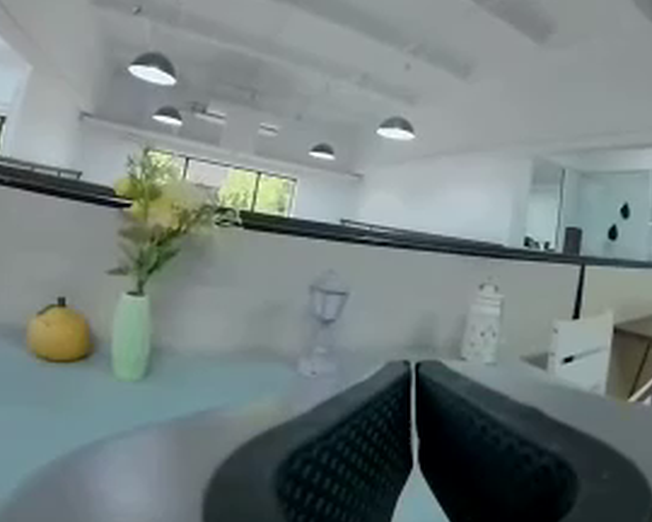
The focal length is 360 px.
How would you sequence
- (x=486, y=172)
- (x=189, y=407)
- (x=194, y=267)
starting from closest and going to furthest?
(x=189, y=407) → (x=194, y=267) → (x=486, y=172)

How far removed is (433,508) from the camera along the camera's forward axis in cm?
35.2

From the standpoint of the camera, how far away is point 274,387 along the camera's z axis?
59.8 centimetres

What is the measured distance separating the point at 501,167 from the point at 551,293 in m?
3.996

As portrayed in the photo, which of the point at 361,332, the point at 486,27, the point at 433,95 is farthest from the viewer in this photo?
the point at 433,95

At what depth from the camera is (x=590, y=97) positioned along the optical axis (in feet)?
10.198

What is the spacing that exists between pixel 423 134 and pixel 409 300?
17.855ft

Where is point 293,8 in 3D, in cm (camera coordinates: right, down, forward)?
(-51.6, -299.7, 375.9)

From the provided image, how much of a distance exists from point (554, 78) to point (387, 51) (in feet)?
7.709

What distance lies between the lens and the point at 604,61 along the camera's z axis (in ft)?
9.471

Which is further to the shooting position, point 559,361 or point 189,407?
point 559,361

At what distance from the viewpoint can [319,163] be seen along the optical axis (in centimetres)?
611.2

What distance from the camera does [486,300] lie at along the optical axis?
0.769m

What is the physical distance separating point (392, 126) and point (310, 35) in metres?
1.778

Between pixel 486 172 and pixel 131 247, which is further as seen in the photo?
pixel 486 172

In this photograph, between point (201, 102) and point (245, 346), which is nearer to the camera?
point (245, 346)

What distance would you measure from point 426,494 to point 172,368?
42.1cm

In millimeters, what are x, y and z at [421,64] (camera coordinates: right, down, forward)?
(1322, -2852, 4615)

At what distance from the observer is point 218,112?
5787 millimetres

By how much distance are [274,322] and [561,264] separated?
0.942 meters

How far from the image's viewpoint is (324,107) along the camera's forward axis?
5.959 meters

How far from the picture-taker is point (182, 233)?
21.46 inches

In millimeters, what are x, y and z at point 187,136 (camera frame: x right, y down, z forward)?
(-2356, -1964, 5756)
